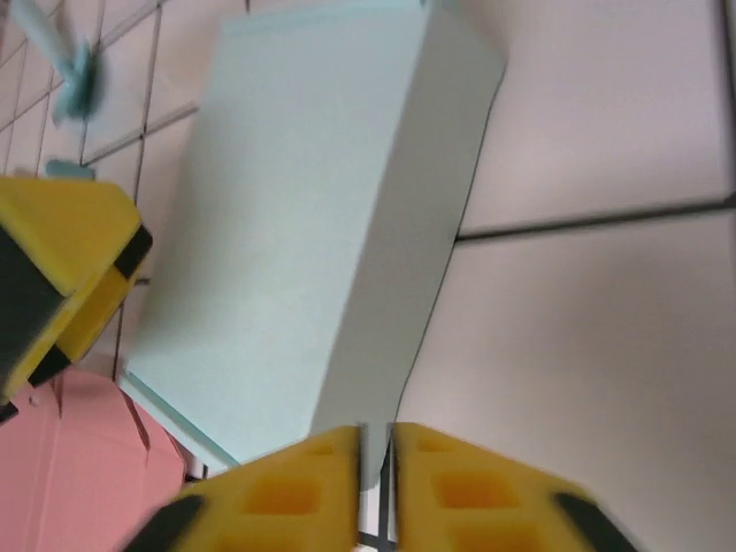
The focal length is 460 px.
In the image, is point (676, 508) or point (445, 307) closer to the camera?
point (676, 508)

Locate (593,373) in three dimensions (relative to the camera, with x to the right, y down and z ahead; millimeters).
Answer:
(61, 25, 121)

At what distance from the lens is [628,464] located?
0.113 meters

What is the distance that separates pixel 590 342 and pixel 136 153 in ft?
0.978

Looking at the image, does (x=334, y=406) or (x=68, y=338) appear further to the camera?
(x=68, y=338)

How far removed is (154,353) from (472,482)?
145 millimetres

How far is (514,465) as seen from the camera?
0.234 feet

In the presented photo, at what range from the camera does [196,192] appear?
0.551 feet

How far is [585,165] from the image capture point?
0.131 meters

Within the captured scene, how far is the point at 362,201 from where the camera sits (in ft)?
0.401

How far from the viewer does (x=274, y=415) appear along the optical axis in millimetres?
133

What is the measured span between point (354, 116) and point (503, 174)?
0.052m

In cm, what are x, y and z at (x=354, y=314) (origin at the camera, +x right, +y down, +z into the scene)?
(-0.4, 0.9, 12.7)

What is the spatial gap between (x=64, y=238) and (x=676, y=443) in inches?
6.39

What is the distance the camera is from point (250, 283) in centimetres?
14.4

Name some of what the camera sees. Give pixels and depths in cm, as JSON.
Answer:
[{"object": "box", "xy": [289, 231], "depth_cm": 13.7}]

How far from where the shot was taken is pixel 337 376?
0.129 meters

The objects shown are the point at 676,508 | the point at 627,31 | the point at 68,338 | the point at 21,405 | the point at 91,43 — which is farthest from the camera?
the point at 91,43
